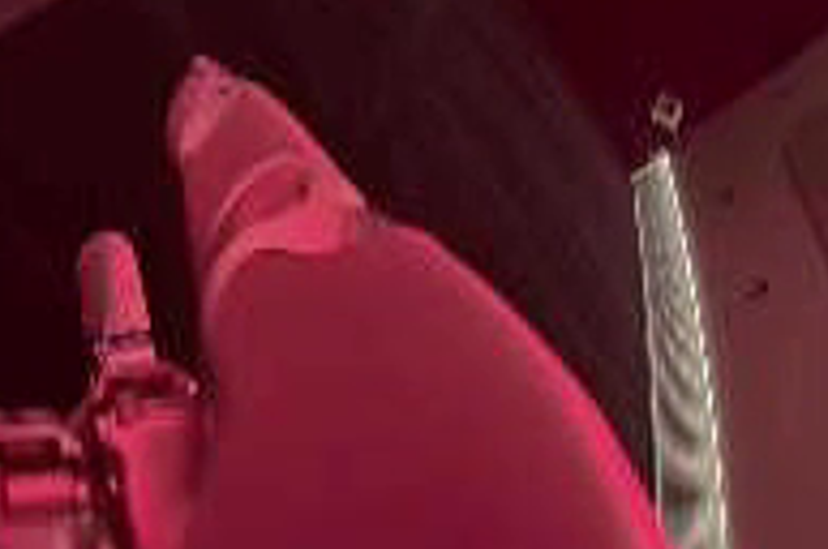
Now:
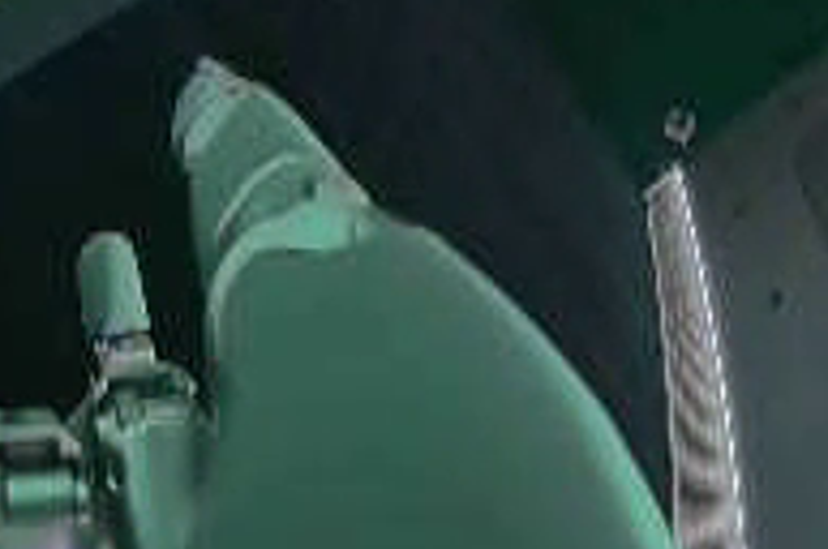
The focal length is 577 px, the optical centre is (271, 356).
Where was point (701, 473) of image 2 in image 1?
[685, 463]
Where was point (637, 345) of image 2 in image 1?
[622, 329]
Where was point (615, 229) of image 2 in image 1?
[603, 214]
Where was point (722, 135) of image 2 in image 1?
[711, 123]
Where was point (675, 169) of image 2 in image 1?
[663, 155]
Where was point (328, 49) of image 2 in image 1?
[315, 22]
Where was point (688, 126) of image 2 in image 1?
[677, 113]
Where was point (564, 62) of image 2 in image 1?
[554, 43]
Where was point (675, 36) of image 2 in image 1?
[666, 22]
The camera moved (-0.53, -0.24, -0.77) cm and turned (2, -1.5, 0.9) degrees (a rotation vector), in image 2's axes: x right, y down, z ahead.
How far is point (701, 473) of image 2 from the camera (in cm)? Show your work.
Match in image 1: (685, 463)
Lens distortion: too large to triangulate
Estimated depth ≈ 143.2 cm
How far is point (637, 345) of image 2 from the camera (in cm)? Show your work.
Match in image 1: (622, 329)
Lens distortion: too large to triangulate
Estimated depth ≈ 175.6 cm
